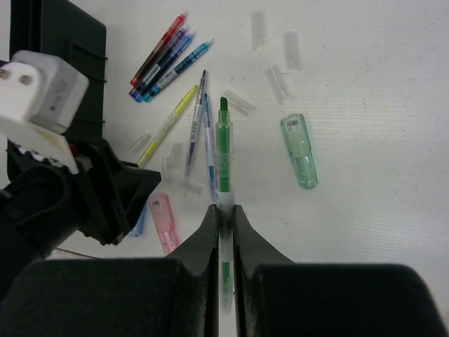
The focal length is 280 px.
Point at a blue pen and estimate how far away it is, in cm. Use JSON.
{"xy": [201, 49], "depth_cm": 34.9}
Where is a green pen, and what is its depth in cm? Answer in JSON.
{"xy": [225, 201], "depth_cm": 13.4}
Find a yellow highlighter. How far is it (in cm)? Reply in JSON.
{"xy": [156, 140], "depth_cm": 37.2}
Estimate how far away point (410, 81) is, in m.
0.284
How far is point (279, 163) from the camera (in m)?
0.328
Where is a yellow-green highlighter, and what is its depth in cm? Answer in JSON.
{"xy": [293, 126], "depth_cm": 30.9}
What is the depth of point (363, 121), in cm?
29.9
